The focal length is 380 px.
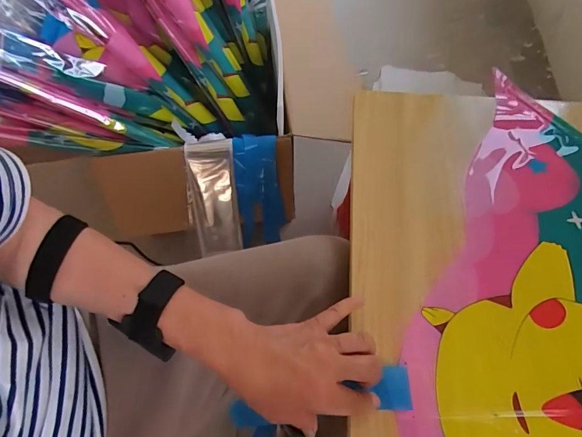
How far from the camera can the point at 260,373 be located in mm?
310

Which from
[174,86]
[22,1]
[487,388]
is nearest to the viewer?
[487,388]

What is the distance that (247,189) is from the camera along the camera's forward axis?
0.806 m

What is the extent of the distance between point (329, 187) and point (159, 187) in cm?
46.8

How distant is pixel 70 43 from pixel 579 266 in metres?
0.806

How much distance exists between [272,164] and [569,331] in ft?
1.813

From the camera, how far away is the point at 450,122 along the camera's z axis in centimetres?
52.7

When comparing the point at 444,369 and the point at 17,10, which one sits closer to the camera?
the point at 444,369

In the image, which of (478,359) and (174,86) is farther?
(174,86)

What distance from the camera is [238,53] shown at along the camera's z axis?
87.7cm

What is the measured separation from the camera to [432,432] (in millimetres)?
359

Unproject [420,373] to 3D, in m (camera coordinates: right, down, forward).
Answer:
(0.134, 0.160, 0.388)

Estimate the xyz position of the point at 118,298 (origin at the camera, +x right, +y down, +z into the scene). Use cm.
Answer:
(-14.3, 6.6, 31.0)

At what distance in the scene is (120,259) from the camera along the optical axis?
32.6 cm

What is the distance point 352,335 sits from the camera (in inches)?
13.67

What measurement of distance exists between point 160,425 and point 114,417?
0.043 metres

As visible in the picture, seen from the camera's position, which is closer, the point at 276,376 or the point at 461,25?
the point at 276,376

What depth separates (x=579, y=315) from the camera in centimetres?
41.0

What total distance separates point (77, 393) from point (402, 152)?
0.466m

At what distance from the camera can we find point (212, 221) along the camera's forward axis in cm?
83.0

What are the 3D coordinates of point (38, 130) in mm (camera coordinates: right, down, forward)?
(-430, -149, 638)

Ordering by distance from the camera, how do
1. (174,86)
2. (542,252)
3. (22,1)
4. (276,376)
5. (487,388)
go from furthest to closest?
(174,86), (22,1), (542,252), (487,388), (276,376)

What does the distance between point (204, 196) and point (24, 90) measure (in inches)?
13.63
